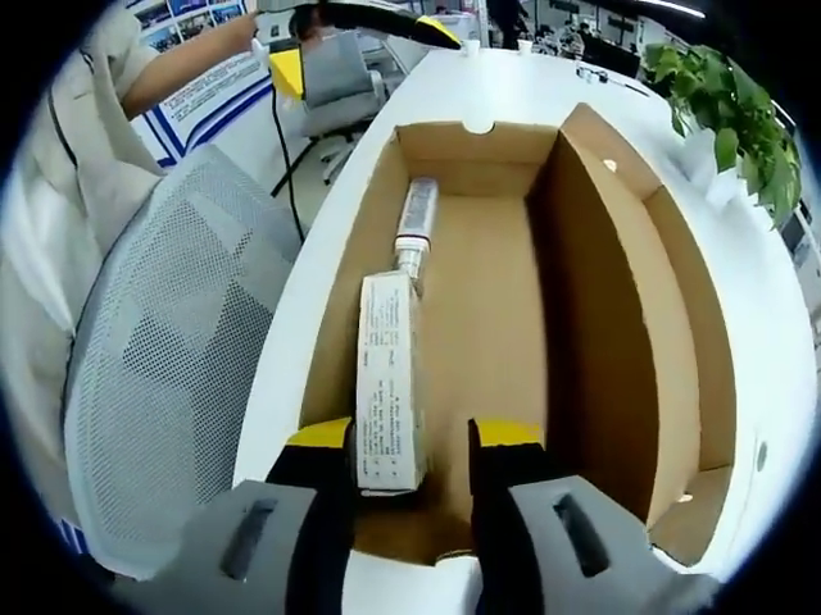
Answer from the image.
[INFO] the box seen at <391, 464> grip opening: 2.7 centimeters
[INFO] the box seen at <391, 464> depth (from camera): 9.7 centimeters
